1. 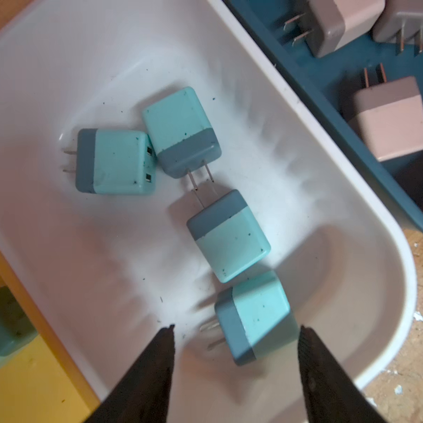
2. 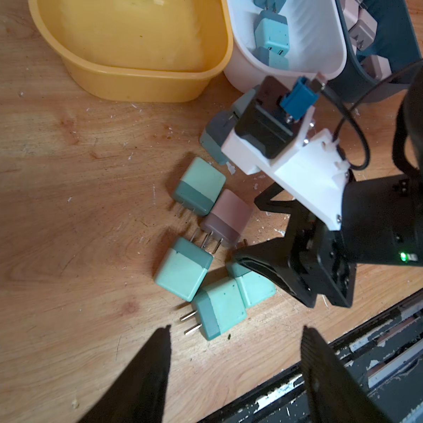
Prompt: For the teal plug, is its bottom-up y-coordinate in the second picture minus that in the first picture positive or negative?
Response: positive

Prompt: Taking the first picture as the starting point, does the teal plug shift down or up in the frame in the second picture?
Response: up

